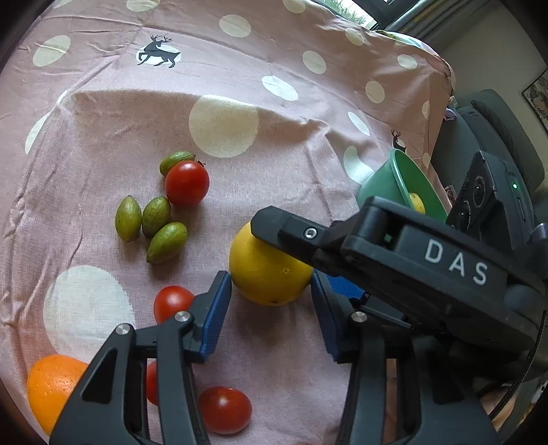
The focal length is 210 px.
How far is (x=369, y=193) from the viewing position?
19.8 cm

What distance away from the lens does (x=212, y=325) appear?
0.080 meters

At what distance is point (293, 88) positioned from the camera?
0.307m

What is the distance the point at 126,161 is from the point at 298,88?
0.315 m

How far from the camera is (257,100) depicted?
237mm

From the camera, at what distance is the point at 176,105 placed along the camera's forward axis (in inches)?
5.71

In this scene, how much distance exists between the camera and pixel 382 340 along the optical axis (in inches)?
2.35

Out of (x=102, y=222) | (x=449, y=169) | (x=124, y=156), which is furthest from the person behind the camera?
(x=449, y=169)

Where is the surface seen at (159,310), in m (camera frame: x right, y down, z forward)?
(-0.061, 0.046, 0.091)

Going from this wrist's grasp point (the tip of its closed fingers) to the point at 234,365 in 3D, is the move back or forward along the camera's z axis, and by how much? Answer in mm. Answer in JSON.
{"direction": "back", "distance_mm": 20}

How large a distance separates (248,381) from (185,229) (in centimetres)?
10.8

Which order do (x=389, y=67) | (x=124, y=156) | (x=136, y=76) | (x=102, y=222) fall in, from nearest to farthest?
(x=102, y=222), (x=124, y=156), (x=136, y=76), (x=389, y=67)

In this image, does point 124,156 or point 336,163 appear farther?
point 336,163

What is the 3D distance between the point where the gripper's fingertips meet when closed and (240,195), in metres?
0.074

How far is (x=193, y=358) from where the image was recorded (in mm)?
63

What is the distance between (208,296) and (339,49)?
1.958ft

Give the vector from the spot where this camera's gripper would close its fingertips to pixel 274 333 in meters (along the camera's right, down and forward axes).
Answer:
(0.000, 0.042, 0.002)

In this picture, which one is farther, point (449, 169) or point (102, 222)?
point (449, 169)

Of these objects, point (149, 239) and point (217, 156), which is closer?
point (149, 239)

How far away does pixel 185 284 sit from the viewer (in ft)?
0.397

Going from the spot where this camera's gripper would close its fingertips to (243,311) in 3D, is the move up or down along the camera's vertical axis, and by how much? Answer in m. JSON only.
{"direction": "down", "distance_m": 0.023}

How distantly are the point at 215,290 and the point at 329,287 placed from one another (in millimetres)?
56

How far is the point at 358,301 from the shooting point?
0.126m

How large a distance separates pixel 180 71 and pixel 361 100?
1.432ft

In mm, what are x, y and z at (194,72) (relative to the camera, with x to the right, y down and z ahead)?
(-103, -194, 203)

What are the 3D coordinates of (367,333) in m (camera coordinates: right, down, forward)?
(0.034, 0.041, 0.064)

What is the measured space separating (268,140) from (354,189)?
0.121 metres
